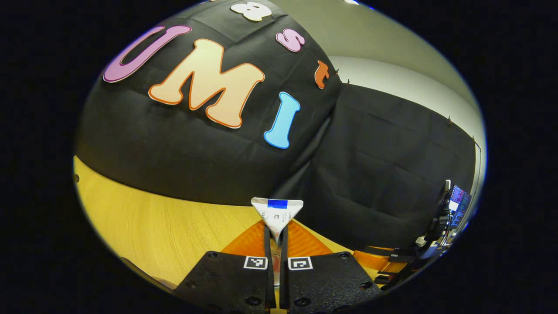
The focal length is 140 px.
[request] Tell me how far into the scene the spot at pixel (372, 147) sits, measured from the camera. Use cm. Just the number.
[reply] 70.4
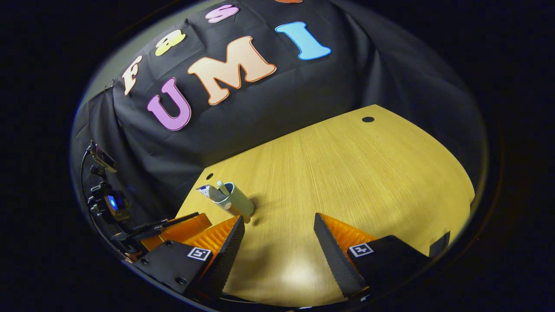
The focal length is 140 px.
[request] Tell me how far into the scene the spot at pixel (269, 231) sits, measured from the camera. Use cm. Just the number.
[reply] 28.1
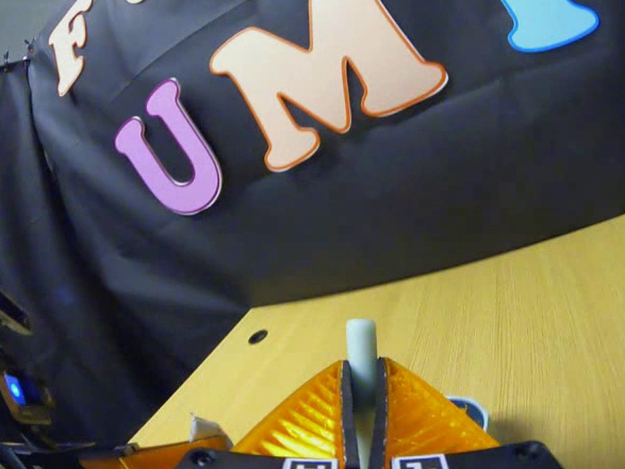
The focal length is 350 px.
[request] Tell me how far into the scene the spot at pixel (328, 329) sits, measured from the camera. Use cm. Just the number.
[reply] 61.8
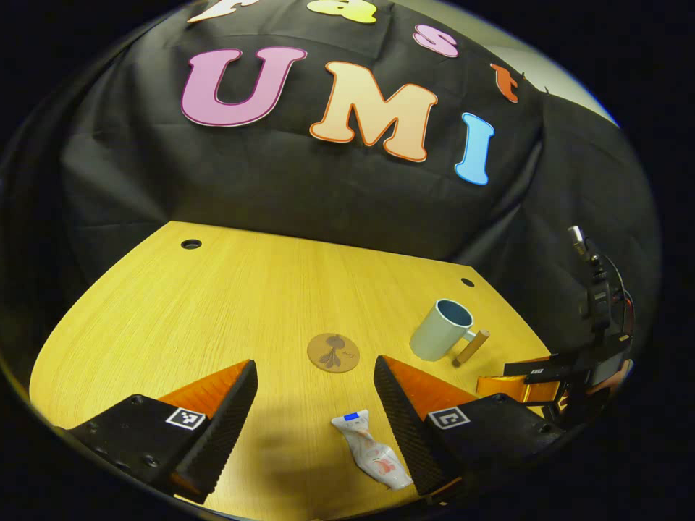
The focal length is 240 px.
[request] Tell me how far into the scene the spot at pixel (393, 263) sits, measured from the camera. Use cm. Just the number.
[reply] 68.2
